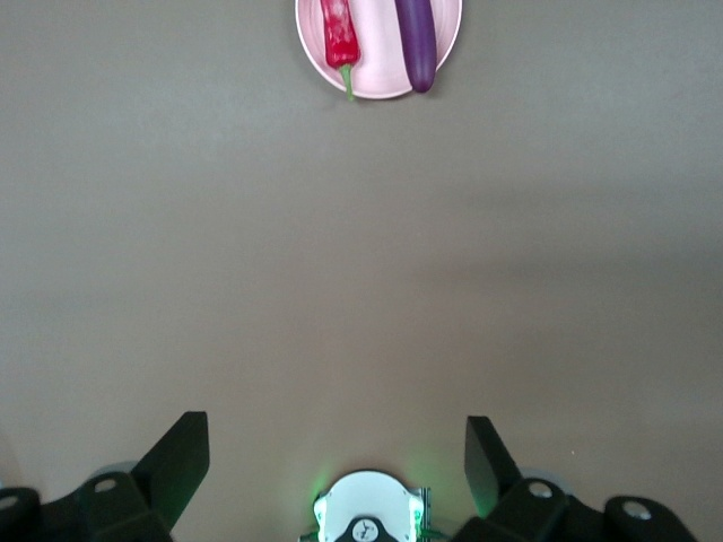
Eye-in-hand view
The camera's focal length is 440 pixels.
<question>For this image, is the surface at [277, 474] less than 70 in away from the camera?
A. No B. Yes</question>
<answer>B</answer>
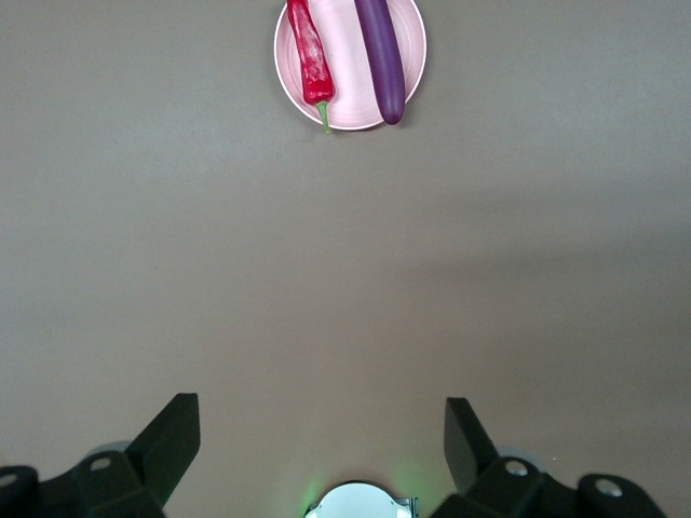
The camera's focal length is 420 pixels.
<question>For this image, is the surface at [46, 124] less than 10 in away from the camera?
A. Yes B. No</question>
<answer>B</answer>
